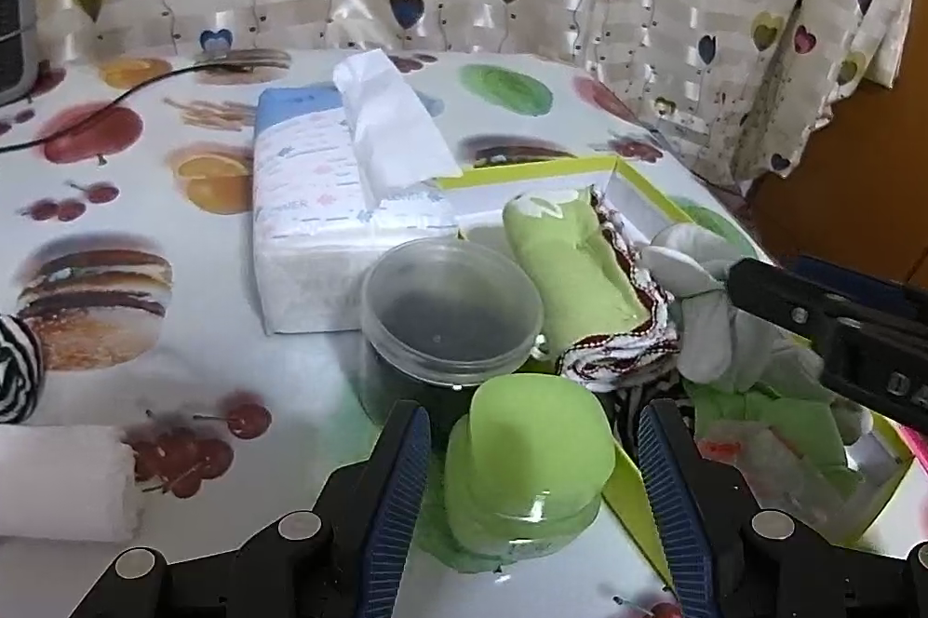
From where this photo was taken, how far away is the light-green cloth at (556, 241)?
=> 259 millimeters.
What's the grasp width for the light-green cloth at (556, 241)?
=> 37 millimeters.
